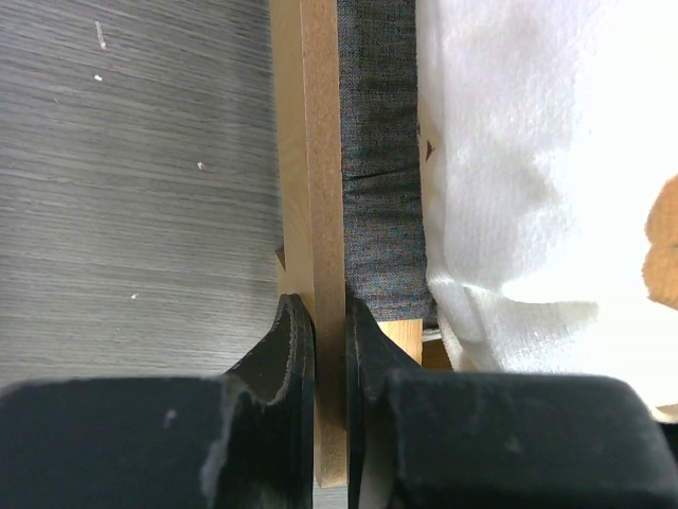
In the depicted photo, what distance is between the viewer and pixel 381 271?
0.514 ft

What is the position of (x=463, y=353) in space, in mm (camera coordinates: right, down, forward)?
(35, 28, 118)

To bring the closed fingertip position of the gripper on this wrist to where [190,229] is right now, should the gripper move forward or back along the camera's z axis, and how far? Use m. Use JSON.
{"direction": "forward", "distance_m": 0.058}

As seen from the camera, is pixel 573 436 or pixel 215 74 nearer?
pixel 573 436

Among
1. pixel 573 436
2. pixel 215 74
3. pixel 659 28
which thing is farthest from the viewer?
pixel 215 74

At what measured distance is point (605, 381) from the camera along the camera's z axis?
1.35 inches

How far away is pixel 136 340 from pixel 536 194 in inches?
7.85

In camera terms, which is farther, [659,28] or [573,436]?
[659,28]

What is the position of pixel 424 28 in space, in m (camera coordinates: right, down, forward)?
(0.021, -0.056, 0.101)

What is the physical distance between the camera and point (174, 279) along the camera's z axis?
210 millimetres

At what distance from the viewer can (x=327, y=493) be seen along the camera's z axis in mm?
261

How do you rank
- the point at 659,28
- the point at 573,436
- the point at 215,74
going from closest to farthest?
1. the point at 573,436
2. the point at 659,28
3. the point at 215,74

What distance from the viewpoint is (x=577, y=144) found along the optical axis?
79 mm

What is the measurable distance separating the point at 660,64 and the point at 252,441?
0.304 feet

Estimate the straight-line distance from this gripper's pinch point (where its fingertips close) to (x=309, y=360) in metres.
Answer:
0.052

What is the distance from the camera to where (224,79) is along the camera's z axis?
7.79 inches

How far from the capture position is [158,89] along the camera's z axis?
0.191m

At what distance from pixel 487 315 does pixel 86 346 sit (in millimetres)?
194

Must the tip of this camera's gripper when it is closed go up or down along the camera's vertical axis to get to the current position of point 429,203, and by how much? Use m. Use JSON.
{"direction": "up", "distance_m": 0.033}

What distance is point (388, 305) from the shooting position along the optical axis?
15.9 cm

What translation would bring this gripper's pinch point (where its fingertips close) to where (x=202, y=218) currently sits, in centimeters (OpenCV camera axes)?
(-6.5, -3.7, 5.9)

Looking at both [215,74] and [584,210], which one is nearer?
[584,210]

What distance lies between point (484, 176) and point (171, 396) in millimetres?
79

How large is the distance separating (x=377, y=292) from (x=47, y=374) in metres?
0.170

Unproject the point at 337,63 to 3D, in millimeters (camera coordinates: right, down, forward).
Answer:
(-1, -50, 107)

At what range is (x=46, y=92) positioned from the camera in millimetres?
179

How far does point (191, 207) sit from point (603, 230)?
178 mm
